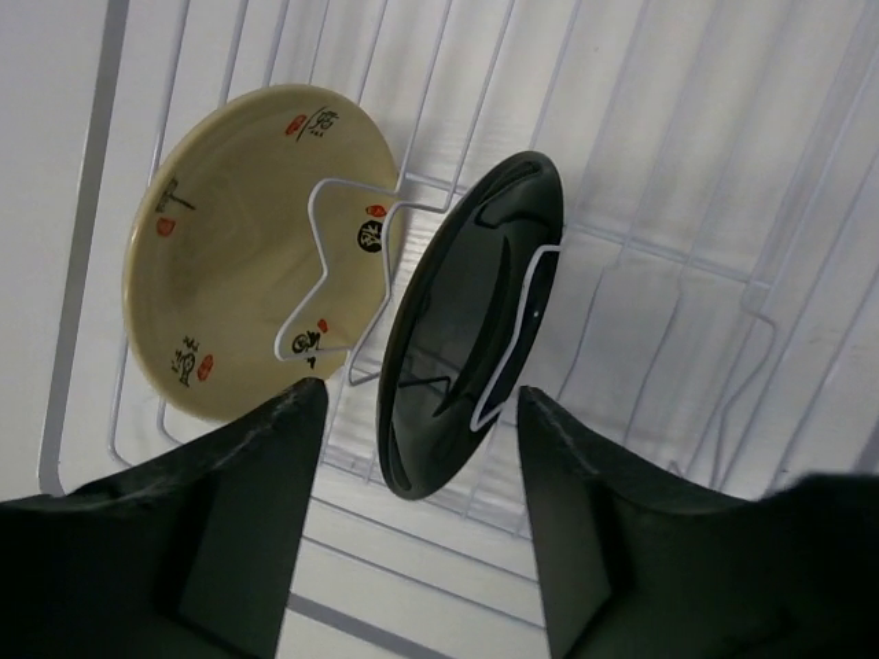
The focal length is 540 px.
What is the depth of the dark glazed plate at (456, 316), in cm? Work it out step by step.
Real size ~ 13.1 cm
Edges: (397, 493), (524, 153)
Size in pixels = sqrt((524 - 397)**2 + (493 - 153)**2) = 363 px
Distance from the camera = focal length * real size / size in pixels = 540 * 13.1 / 363 = 19.5 cm
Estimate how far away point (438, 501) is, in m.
0.324
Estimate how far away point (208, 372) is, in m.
0.231
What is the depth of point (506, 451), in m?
0.309
